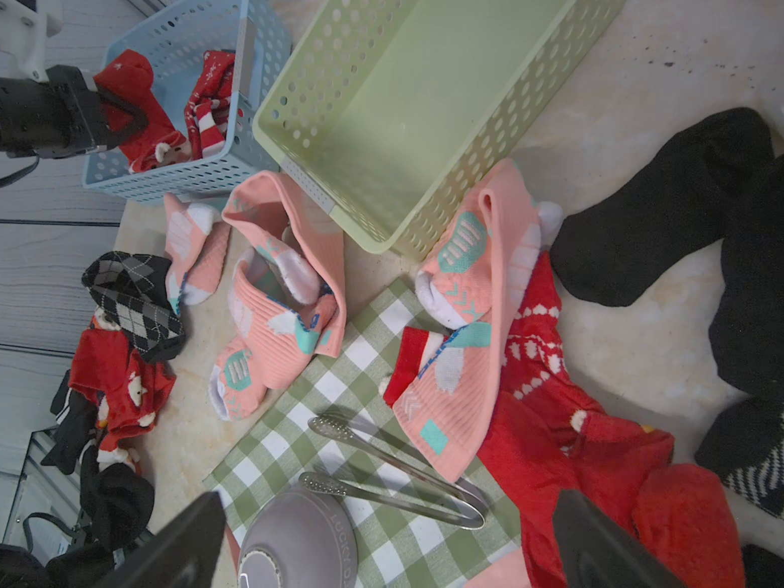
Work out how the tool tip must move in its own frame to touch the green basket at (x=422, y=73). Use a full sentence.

The fingertips will meet the green basket at (x=422, y=73) after a gripper-frame move of 1.1 in right, 5.2 in up and 13.7 in forward.

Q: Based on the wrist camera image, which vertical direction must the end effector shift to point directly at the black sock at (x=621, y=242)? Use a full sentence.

To line up on the black sock at (x=621, y=242), the camera view shows the gripper should go up.

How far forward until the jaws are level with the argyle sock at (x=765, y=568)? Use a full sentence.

Along where the gripper points, the separation between its tips and the argyle sock at (x=765, y=568) is 2.2 in.

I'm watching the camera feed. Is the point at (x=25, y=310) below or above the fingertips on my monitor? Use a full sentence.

In the picture, the point at (x=25, y=310) is above the fingertips.

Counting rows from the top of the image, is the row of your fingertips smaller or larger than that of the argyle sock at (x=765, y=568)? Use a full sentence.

The row number is smaller for the fingertips.

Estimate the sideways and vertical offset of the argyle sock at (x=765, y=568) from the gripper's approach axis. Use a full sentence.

The in-plane displacement from the gripper axis to the argyle sock at (x=765, y=568) amounts to 8.9 in right and 5.3 in down.

